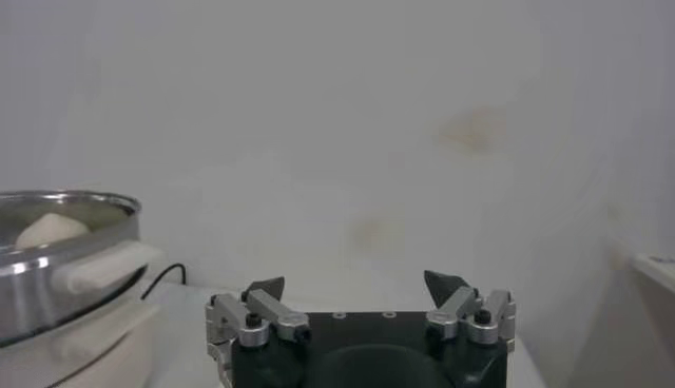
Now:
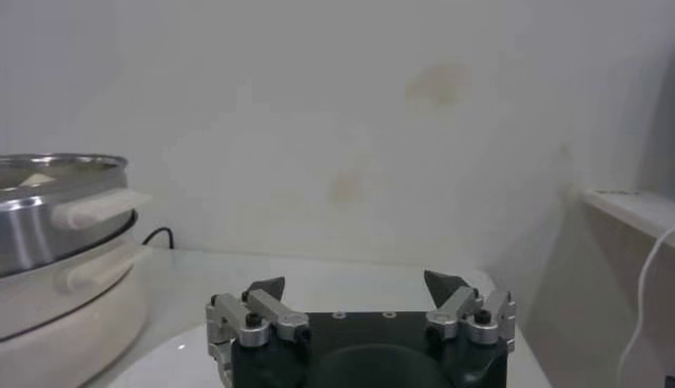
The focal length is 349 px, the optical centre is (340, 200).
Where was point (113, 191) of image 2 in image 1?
[123, 245]
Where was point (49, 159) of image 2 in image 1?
[62, 196]
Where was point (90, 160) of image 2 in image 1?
[103, 199]
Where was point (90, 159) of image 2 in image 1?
[103, 198]
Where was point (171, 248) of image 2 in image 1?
[184, 284]
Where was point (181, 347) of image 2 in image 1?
out of view
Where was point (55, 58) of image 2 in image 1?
[85, 89]
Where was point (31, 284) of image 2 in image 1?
[24, 353]
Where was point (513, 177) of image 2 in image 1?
[552, 236]
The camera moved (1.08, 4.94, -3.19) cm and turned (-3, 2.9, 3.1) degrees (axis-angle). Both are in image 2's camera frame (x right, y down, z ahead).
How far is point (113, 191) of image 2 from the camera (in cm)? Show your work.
In image 1: (123, 245)
Lens distortion: small
Corrected for the turn = (123, 245) rotated by (3, -2.9, -3.1) degrees = (102, 240)
Parallax in y = 240 - 191 = 49 px
Pixels from centre = 240 - 200 = 40 px
Depth = (focal length * move down - pixels from centre * move ahead) / parallax = (349 * 4.94 - 40 * (-3.19)) / 49 = (1724.06 - (-127.6)) / 49 = 1851.66 / 49 = 37.8 cm
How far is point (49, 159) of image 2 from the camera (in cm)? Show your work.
In image 1: (62, 196)
Lens distortion: small
Corrected for the turn = (62, 196) rotated by (3, -2.9, -3.1) degrees = (31, 193)
Parallax in y = 193 - 159 = 34 px
Pixels from centre = 193 - 200 = -7 px
Depth = (focal length * move down - pixels from centre * move ahead) / parallax = (349 * 4.94 - (-7) * (-3.19)) / 34 = (1724.06 - 22.33) / 34 = 1701.73 / 34 = 50.1 cm
